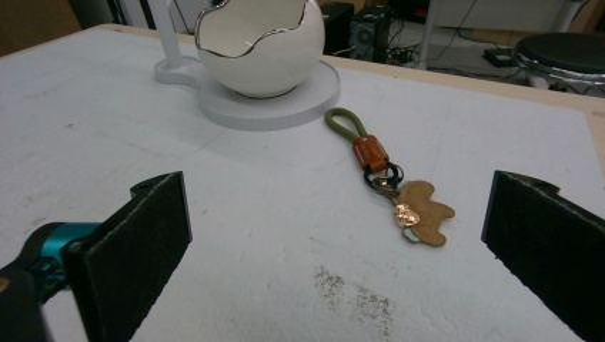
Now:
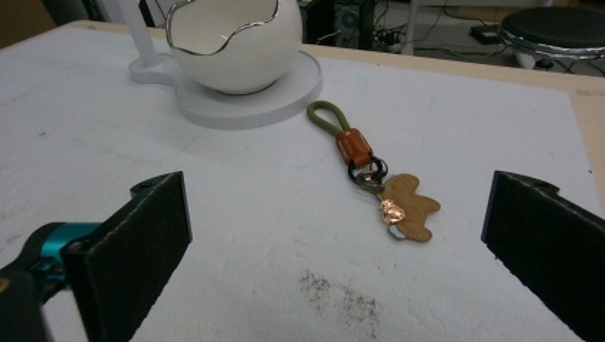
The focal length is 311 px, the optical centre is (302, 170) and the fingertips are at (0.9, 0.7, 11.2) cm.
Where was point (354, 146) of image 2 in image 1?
[370, 152]
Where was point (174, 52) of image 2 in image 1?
[201, 53]
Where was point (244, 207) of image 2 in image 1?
[261, 204]
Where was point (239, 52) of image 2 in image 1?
[263, 56]
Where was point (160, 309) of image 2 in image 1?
[176, 297]
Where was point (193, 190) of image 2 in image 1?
[211, 186]
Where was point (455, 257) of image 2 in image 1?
[469, 262]
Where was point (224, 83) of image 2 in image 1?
[247, 86]
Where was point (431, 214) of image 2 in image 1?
[446, 220]
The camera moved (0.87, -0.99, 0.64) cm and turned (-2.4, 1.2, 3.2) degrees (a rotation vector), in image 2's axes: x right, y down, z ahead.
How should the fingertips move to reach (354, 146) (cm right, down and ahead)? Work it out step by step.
In image 1: (370, 152)
Lens distortion: small
Corrected for the turn = (370, 152) rotated by (2.4, -1.2, -3.2) degrees = (362, 135)
Parallax in y = 135 - 146 = -11 px
Pixels from centre = 135 - 170 = -35 px
Depth = (focal length * move down - pixels from centre * move ahead) / parallax = (311 * (-0.99) - (-35) * 0.64) / (-11) = (-307.89 - (-22.4)) / (-11) = -285.49 / (-11) = 26.0 cm
Right of the camera = (x - centre x) * depth / focal length = (354 - 302) * 26.0 / 311 = 4.3 cm
Down from the camera = (y - centre y) * depth / focal length = (146 - 170) * 26.0 / 311 = -2.0 cm
Offset = (right, down, depth) - fingertips = (4.3, -2.0, 26.0) - (0.9, 0.7, 11.2) = (3.4, -2.7, 14.8) cm
Between the fingers? no
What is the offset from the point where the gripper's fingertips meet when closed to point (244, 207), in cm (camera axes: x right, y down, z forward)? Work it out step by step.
In image 1: (261, 204)
Lens distortion: small
Corrected for the turn = (261, 204) rotated by (2.4, -1.2, -3.2) degrees = (256, 193)
Parallax in y = 193 - 207 = -14 px
Pixels from centre = 193 - 170 = 23 px
Depth = (focal length * move down - pixels from centre * move ahead) / parallax = (311 * (-0.99) - 23 * 0.64) / (-14) = (-307.89 - 14.72) / (-14) = -322.61 / (-14) = 23.0 cm
Right of the camera = (x - centre x) * depth / focal length = (244 - 302) * 23.0 / 311 = -4.3 cm
Down from the camera = (y - centre y) * depth / focal length = (207 - 170) * 23.0 / 311 = 2.7 cm
Offset = (right, down, depth) - fingertips = (-4.3, 2.7, 23.0) - (0.9, 0.7, 11.2) = (-5.2, 2.0, 11.8) cm
Between the fingers? no
